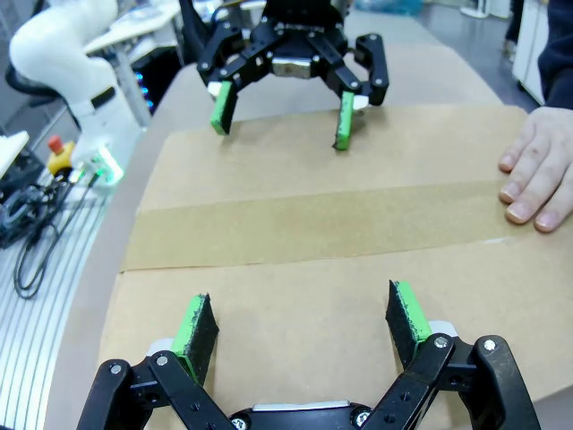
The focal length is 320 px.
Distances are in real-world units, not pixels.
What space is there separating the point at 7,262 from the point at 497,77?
305.3cm

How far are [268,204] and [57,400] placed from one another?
28.1 centimetres

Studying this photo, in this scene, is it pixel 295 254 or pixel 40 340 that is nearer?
pixel 295 254

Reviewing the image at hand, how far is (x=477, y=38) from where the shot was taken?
8.576ft

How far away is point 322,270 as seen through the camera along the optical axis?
0.531 ft

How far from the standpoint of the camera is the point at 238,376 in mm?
130

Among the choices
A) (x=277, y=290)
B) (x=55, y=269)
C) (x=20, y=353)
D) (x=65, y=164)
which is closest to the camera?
(x=277, y=290)

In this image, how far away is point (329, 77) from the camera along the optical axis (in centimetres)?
23.6

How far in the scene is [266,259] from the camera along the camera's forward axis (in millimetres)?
172

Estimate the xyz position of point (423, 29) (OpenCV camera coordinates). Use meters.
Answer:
(1.242, -1.765, 2.439)

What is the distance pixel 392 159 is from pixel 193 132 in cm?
16.8

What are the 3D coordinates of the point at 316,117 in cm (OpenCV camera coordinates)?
(2.4, -8.7, 26.2)

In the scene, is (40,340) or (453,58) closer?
(40,340)

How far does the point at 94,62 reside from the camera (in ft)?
1.499

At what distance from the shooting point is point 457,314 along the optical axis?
13.4 cm

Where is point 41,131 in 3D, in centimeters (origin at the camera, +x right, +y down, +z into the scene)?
(-231.9, -86.0, 238.2)

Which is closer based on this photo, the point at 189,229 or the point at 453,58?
the point at 189,229

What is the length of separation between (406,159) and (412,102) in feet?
0.963

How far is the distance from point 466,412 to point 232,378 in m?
0.101

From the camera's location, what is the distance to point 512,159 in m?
0.195

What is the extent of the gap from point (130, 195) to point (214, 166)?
0.705 feet

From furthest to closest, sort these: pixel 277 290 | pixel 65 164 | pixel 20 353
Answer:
pixel 65 164
pixel 20 353
pixel 277 290

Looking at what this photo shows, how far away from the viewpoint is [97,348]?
262 mm
